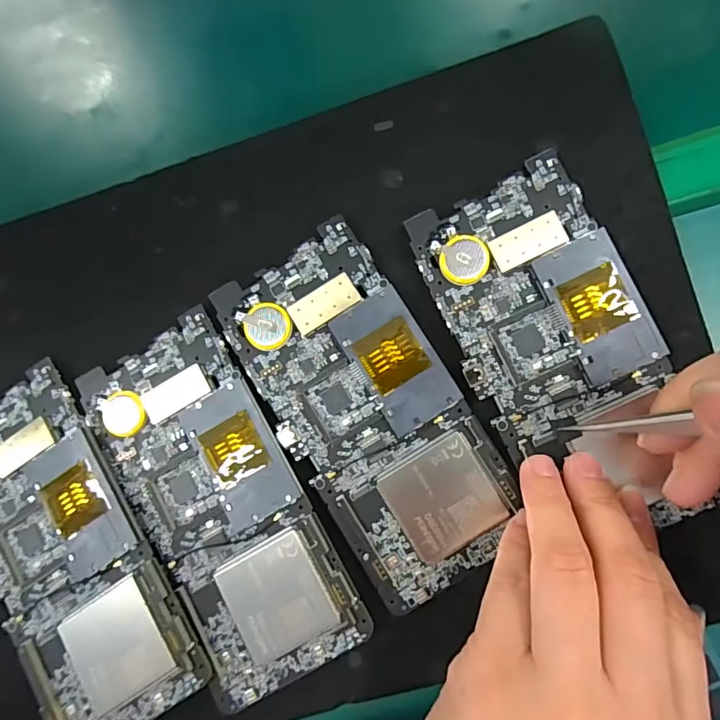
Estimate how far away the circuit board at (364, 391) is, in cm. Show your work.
Edge pixels: (265, 269), (460, 578)
Real size ≈ 15.5 cm
Size in pixels = √((460 - 265)² + (578 - 269)²) = 365 px
Focal length ≈ 470 px
Depth = focal length × real size / size in pixels = 470 × 15.5 / 365 = 20.0 cm
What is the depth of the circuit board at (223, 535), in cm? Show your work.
Edge pixels: (129, 355), (299, 679)
Real size ≈ 15.5 cm
Size in pixels = √((299 - 129)² + (679 - 355)²) = 366 px
Depth = focal length × real size / size in pixels = 470 × 15.5 / 366 = 19.9 cm
